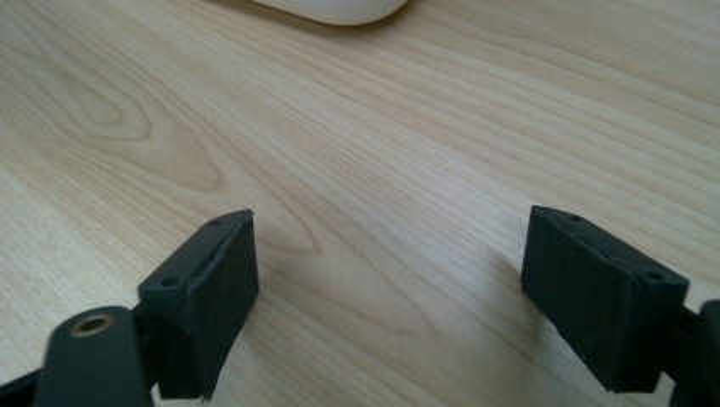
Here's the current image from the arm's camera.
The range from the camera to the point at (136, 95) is 14.2 cm.
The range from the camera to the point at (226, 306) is 7.2 cm.
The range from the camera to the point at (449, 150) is 12.9 cm.
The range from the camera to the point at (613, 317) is 6.4 cm.
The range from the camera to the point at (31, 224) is 11.5 cm.
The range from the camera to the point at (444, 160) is 12.7 cm.
